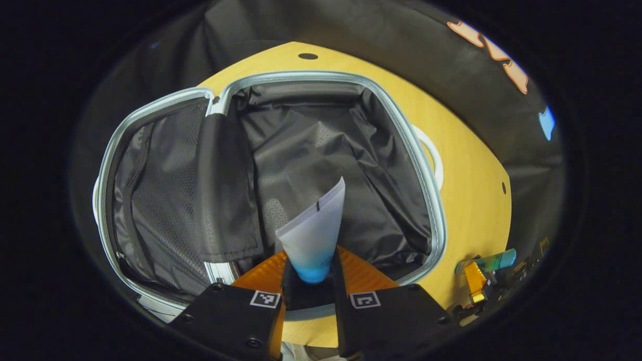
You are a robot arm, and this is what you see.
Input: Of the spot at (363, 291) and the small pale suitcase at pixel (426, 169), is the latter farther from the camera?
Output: yep
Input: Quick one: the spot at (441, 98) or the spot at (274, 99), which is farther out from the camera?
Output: the spot at (441, 98)
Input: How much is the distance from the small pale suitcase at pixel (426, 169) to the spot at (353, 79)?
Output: 17.9 cm
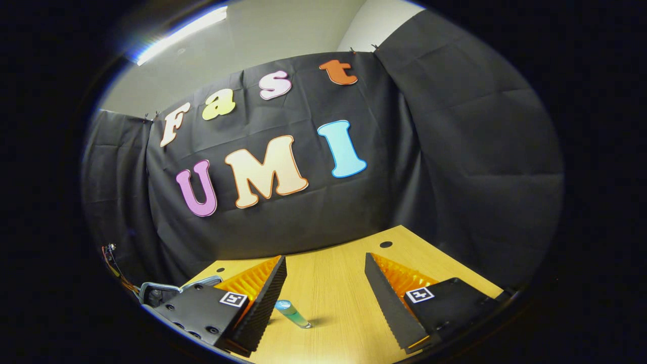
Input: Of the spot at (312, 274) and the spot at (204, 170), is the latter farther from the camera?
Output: yep
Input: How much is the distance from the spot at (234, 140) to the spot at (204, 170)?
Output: 23.8 cm
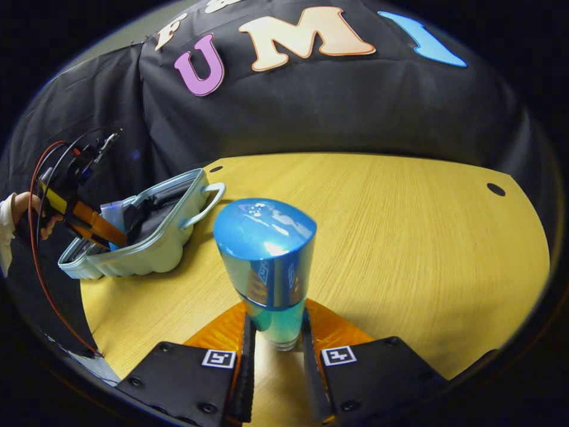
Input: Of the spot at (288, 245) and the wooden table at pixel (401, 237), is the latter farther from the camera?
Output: yep
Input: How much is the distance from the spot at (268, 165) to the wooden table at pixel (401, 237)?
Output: 46.7 cm
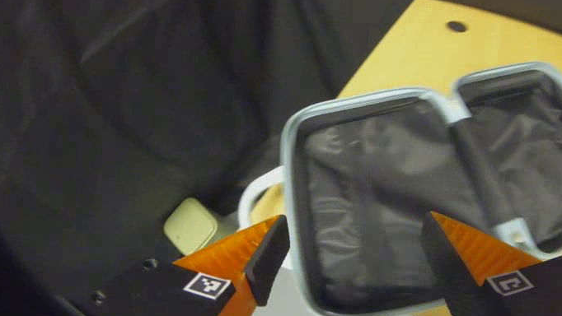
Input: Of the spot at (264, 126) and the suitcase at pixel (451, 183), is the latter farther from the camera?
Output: nope
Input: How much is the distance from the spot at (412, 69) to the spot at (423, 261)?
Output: 37.6 cm
